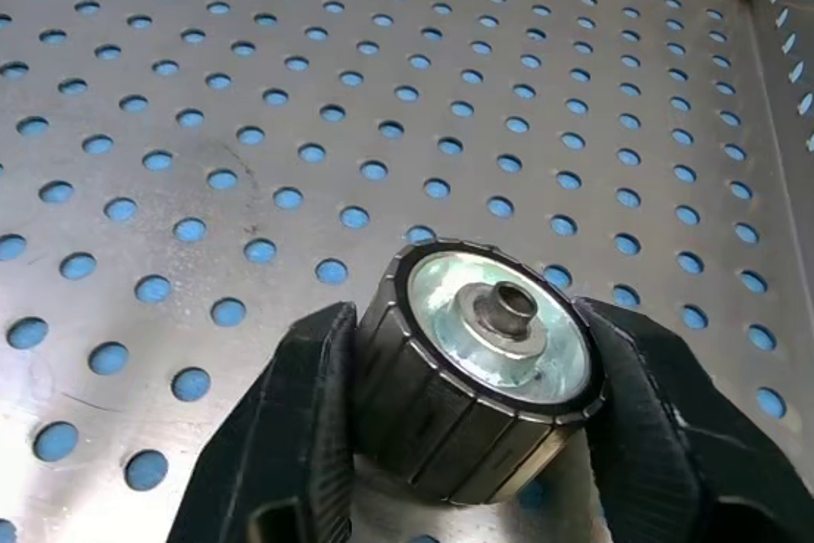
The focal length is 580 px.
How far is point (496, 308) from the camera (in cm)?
8.5
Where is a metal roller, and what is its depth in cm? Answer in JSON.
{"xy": [479, 378], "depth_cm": 7.9}
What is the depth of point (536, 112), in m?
0.173
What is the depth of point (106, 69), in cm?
15.6
